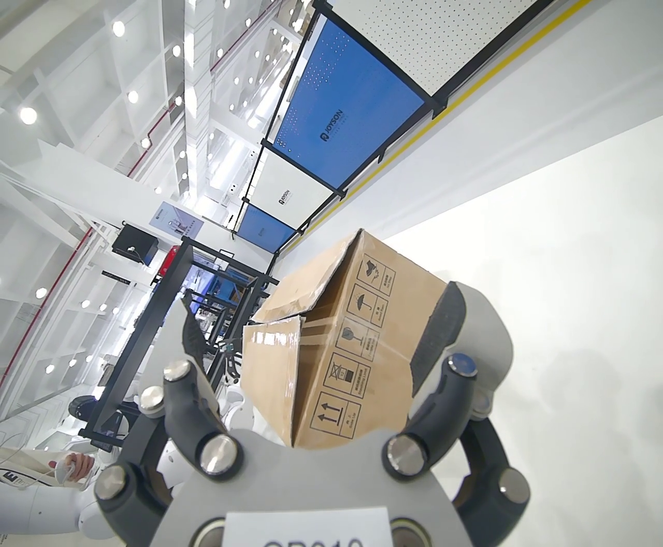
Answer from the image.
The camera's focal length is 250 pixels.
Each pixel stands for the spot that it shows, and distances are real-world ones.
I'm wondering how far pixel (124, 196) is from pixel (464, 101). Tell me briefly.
Somewhere around 4.31 meters.
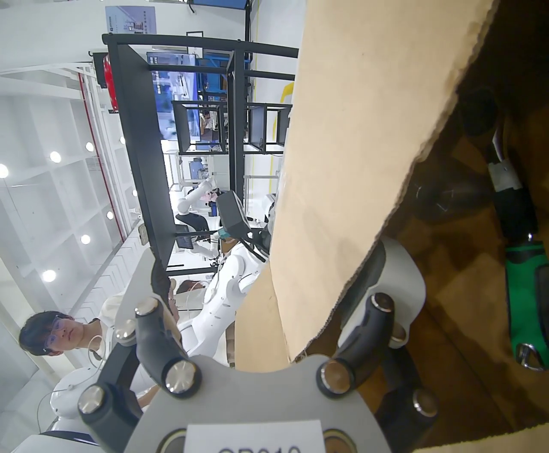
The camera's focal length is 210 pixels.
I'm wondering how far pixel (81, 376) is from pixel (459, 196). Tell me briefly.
Somewhere around 0.79 meters.
